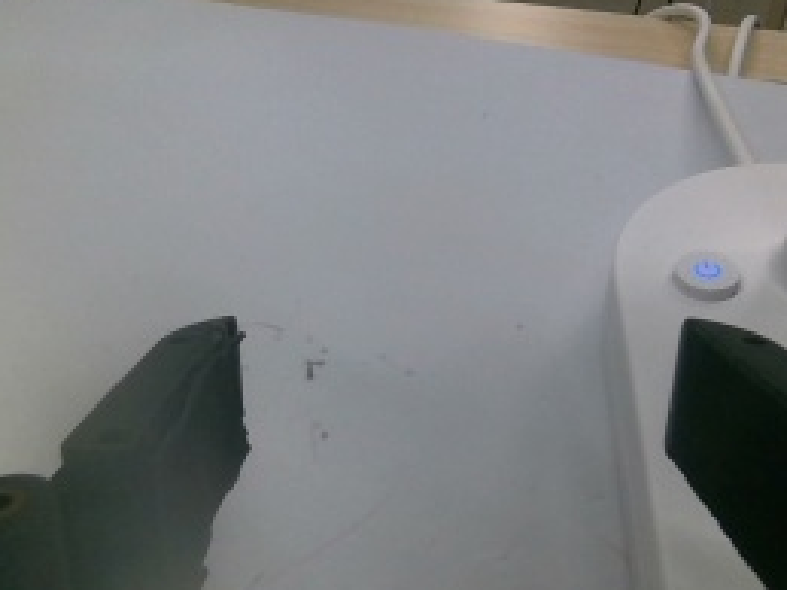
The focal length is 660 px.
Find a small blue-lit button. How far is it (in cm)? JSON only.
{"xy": [709, 278], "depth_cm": 15.8}
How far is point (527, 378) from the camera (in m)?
0.185
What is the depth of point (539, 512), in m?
0.156
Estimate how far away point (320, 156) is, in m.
0.282
